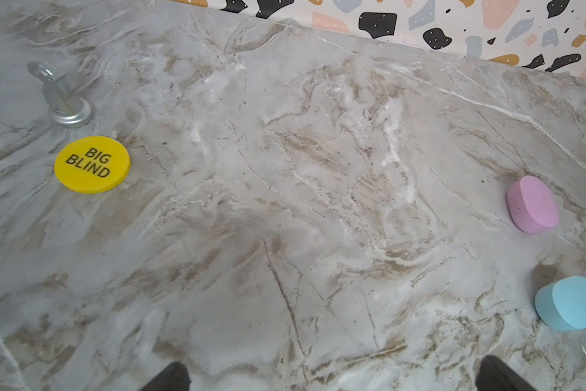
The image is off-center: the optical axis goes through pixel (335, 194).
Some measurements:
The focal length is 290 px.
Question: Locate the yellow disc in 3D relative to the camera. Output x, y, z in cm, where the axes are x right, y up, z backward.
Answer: (-19.3, 3.5, -23.5)

